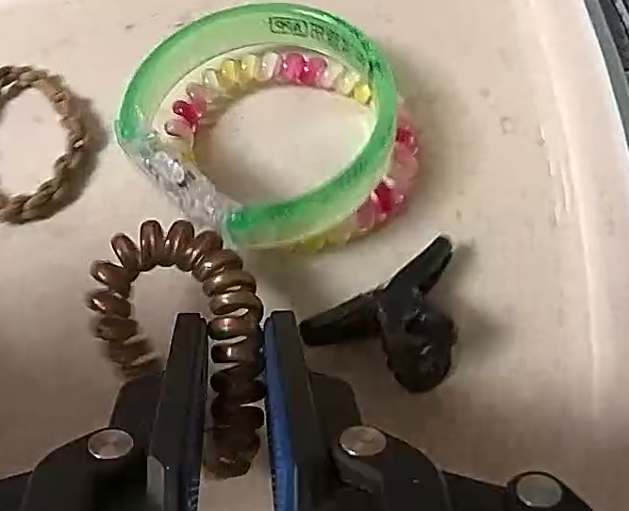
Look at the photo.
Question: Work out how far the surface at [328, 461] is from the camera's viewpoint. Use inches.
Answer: 3.0 in.

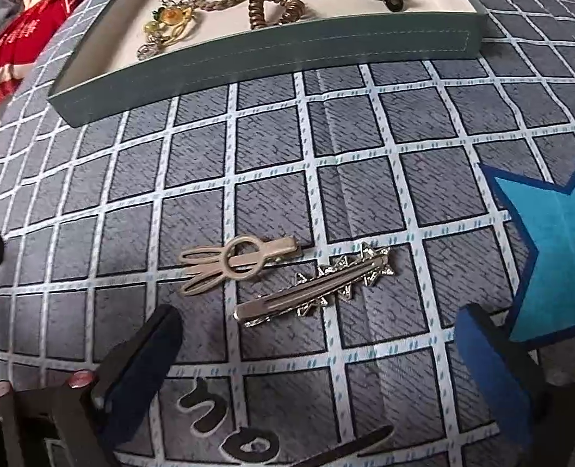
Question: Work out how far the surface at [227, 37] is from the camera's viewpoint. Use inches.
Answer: 6.1 in.

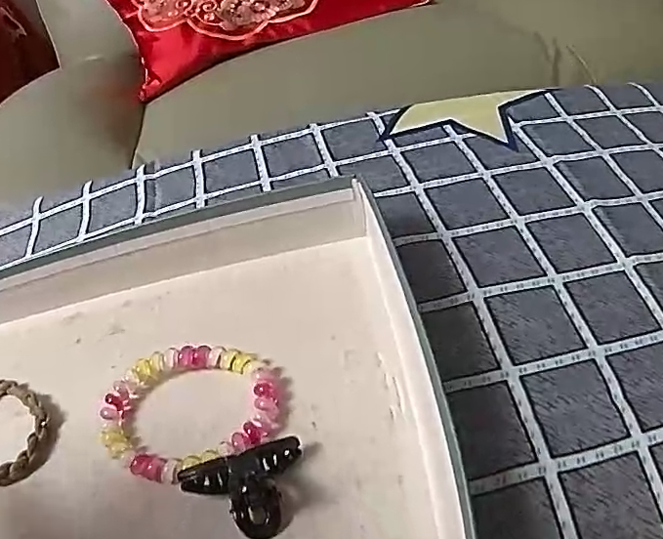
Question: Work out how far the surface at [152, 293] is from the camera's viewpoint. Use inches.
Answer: 11.3 in.

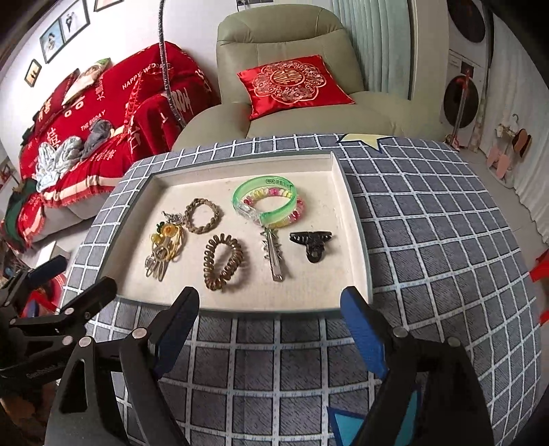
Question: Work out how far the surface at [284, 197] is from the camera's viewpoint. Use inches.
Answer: 10.4 in.

